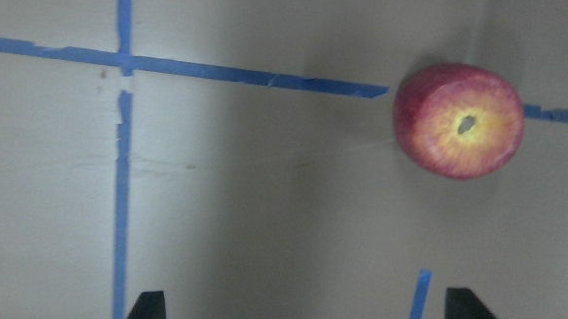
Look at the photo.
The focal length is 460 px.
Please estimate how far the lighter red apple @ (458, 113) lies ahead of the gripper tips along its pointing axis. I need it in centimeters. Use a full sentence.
The approach depth from the fingertips to the lighter red apple @ (458, 113) is about 11.4 cm.
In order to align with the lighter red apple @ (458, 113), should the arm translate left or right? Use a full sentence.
With respect to the fingers, the lighter red apple @ (458, 113) is located on the right.
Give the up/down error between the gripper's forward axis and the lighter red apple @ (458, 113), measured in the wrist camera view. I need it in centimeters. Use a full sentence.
In the eye-in-hand camera, the up/down gap between the gripper's aim and the lighter red apple @ (458, 113) is 5.7 cm up.
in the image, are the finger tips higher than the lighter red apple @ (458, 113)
No.
